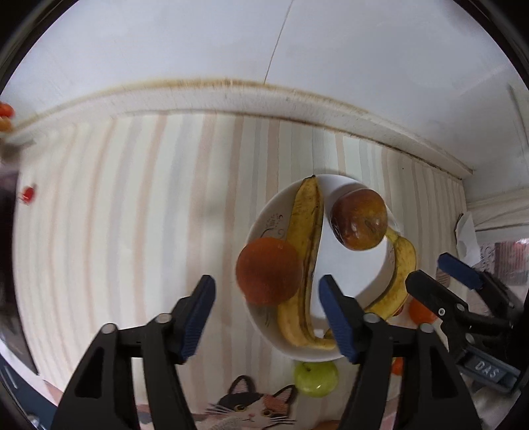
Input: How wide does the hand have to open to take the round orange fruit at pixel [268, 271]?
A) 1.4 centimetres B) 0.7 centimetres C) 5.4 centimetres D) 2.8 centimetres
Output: C
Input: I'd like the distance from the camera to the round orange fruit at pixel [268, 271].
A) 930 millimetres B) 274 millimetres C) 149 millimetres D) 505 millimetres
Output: C
